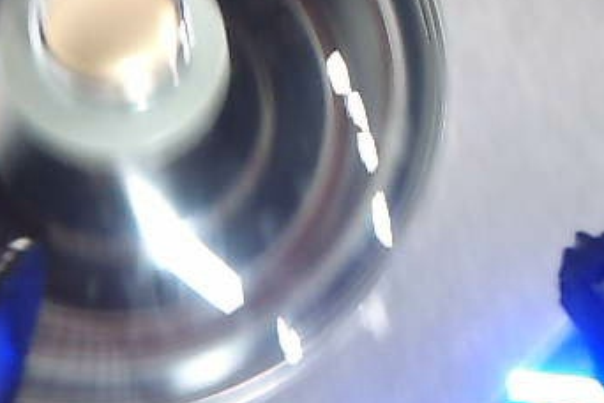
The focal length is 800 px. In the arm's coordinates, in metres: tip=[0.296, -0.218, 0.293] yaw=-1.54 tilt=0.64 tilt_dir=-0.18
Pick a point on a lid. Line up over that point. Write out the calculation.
Lid: at (83, 4)
Going straight down, the gripper lands at: (224, 301)
Gap right in the picture ~ -0.052 m
Gap up in the picture ~ 0.082 m
Picture right, in the arm's axes = (cos(yaw), sin(yaw)) = (cos(-1.54), sin(-1.54)) = (0.031, -1.000)
Picture up, in the arm's axes = (-sin(yaw), cos(yaw)) = (1.000, 0.031)
Move = gap right * picture right + gap up * picture up = -0.052 * (0.031, -1.000) + 0.082 * (1.000, 0.031) = (0.080, 0.055) m
Goal = tip + move = (0.296, -0.218) + (0.080, 0.055) = (0.376, -0.163) m
Length of the move = sqrt(0.080**2 + 0.055**2) = 0.097 m
Lined up before the move (within 0.02 m)? 0.097 >= 0.02, so no
